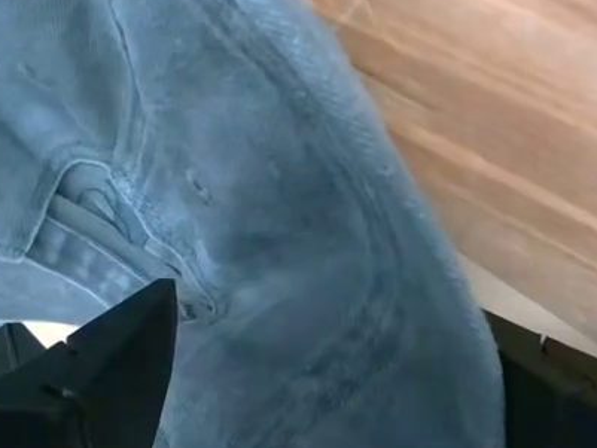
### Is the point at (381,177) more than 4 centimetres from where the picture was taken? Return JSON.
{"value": true}

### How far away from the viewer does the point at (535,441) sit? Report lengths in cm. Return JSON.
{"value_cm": 6.8}

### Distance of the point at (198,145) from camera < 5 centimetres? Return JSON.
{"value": false}

